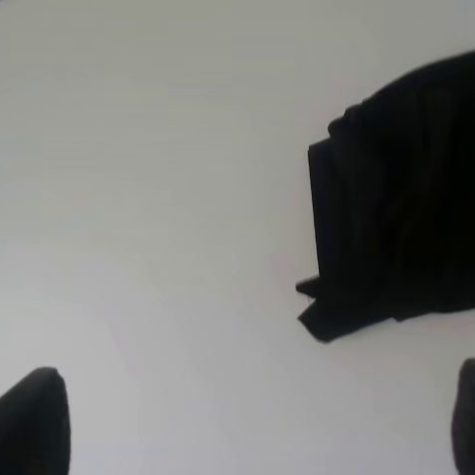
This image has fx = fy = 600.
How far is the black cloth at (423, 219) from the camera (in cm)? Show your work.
True size ≈ 17.0 cm
Opposite edges: (423, 67), (423, 314)
Apparent size = 314 − 67 = 247 px
Distance = focal length × true size ÷ apparent size = 600 × 17.0 ÷ 247 = 41.3 cm
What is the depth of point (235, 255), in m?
0.429
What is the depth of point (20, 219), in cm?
44.7
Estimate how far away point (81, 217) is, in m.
0.443
